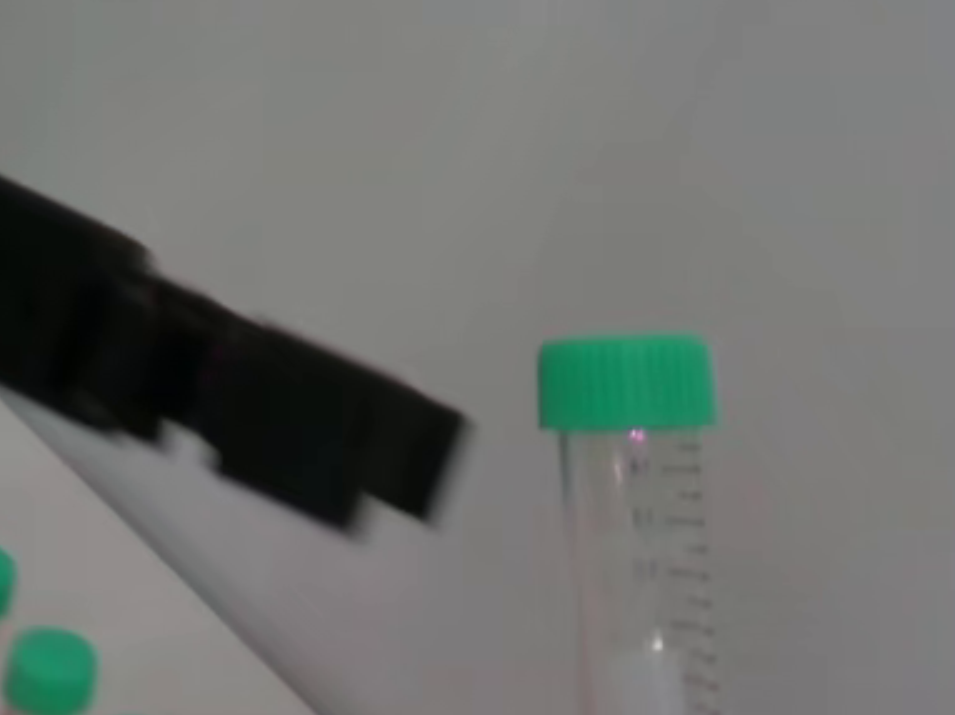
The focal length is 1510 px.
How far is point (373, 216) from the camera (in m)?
0.55
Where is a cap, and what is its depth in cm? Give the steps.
Position in the image: (48, 683)
Endpoints: (8, 669), (92, 678)
Size in the image = √((92 − 8)² + (678 − 669)²) = 84 px
Real size ≈ 2.0 cm
Depth = focal length × real size / size in the image = 1510 × 2.0 / 84 = 36.0 cm
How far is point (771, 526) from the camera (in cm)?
43.2
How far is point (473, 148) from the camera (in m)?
0.52
